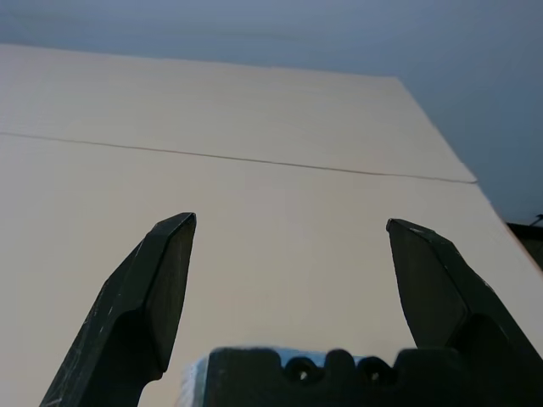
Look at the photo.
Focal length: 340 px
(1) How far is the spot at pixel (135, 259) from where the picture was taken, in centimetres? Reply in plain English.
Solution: From where the picture was taken, the spot at pixel (135, 259) is about 8.3 cm away.
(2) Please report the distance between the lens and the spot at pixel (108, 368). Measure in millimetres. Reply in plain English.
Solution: The z-distance from the camera to the spot at pixel (108, 368) is 62 mm.
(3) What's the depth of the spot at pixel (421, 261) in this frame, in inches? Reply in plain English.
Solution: The spot at pixel (421, 261) is at a depth of 3.9 in.
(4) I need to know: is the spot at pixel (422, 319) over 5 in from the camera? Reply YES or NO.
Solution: NO
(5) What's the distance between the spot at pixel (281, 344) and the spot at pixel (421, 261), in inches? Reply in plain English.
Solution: distance from the spot at pixel (281, 344) to the spot at pixel (421, 261) is roughly 6.3 in
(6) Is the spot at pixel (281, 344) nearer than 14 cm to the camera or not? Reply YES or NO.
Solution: NO
